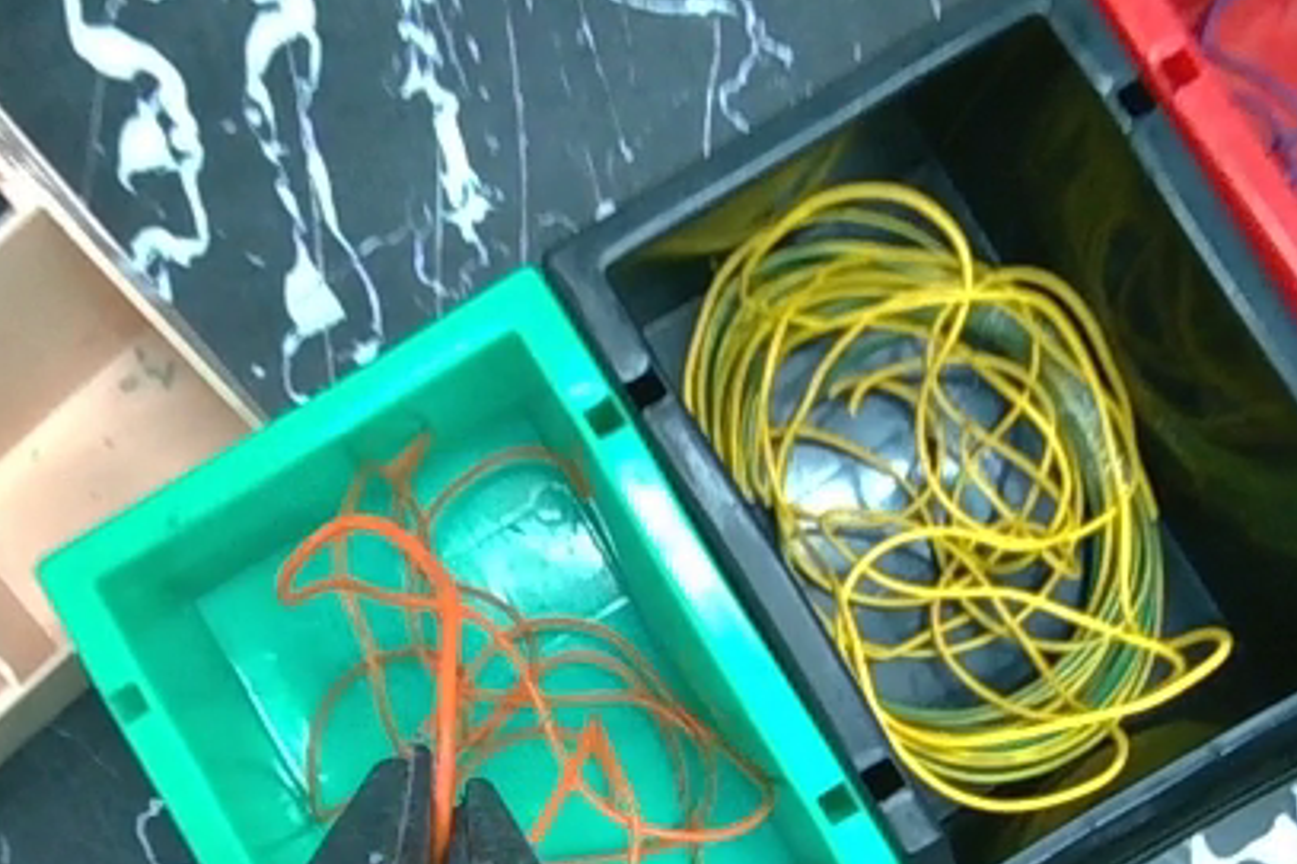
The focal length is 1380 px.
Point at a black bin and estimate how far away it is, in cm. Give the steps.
Pixel: (1002, 116)
Edges: (810, 97), (1223, 811)
Apparent size = sqrt((1223 - 810)**2 + (811 - 97)**2) = 825 px
Actual size ~ 17.9 cm
Depth = focal length * actual size / apparent size = 1380 * 17.9 / 825 = 29.9 cm
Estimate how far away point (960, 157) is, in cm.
32.7
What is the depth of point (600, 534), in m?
0.347
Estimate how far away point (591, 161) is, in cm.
35.6
